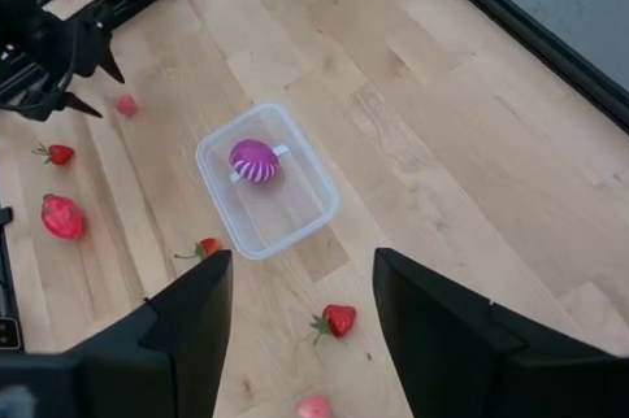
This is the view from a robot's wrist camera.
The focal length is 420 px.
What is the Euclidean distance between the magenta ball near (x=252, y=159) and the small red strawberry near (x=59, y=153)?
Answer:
Just about 32.9 centimetres.
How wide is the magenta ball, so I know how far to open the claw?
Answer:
I'd estimate 5.5 centimetres.
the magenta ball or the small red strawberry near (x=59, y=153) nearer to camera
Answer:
Pretty sure it's the magenta ball.
